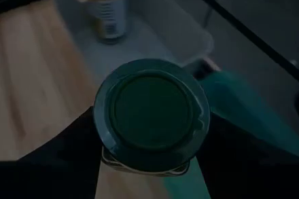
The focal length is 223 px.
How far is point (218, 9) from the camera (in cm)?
167.1
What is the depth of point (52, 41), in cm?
37.1
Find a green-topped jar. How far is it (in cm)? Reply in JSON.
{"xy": [152, 114], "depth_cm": 8.3}
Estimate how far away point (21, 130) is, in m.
0.284
